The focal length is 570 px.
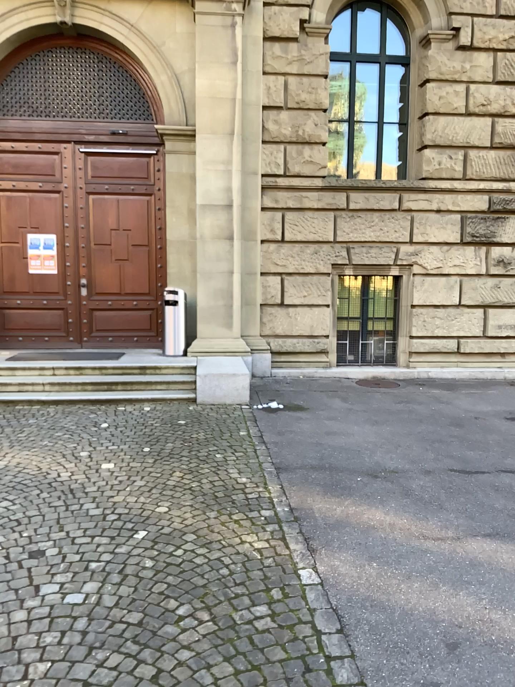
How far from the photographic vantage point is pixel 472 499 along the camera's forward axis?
425 centimetres

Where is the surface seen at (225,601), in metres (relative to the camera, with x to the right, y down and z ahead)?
(-0.16, 1.36, 2.93)

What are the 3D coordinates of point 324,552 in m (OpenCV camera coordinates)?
(0.41, 1.30, 3.43)

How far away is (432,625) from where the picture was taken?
9.00 ft

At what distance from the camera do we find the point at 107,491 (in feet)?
14.2

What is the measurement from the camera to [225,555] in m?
3.40

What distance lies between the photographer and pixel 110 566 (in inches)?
128

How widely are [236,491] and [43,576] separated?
63.6 inches

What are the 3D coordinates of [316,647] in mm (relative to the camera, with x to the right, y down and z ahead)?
(271, 1403, 2578)

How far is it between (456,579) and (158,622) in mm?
1617

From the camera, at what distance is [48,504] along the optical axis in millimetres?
4066

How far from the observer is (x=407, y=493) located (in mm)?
4359

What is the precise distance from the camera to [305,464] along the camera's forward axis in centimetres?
498

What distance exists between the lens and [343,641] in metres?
2.62

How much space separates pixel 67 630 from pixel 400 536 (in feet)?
6.71
